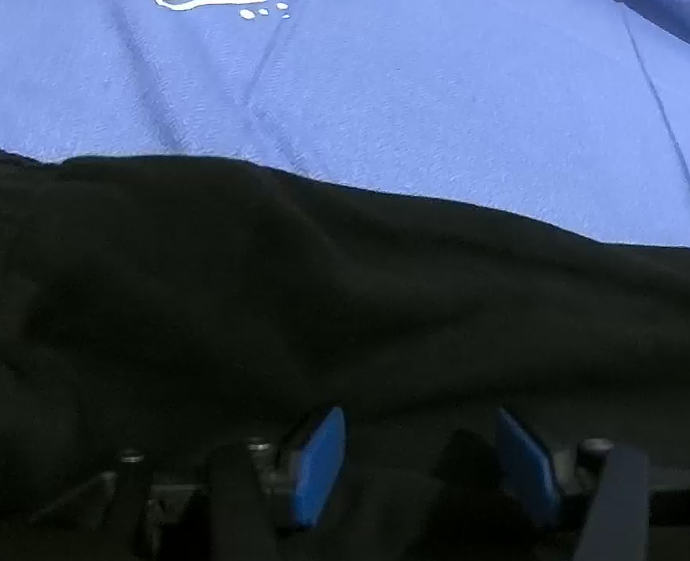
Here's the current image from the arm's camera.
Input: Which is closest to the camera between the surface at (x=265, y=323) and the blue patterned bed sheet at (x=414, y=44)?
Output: surface at (x=265, y=323)
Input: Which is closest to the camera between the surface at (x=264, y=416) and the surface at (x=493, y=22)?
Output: surface at (x=264, y=416)
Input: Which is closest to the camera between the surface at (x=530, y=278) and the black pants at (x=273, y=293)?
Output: black pants at (x=273, y=293)
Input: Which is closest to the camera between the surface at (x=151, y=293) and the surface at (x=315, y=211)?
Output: surface at (x=151, y=293)
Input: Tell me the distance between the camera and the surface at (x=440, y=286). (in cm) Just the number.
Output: 15.6
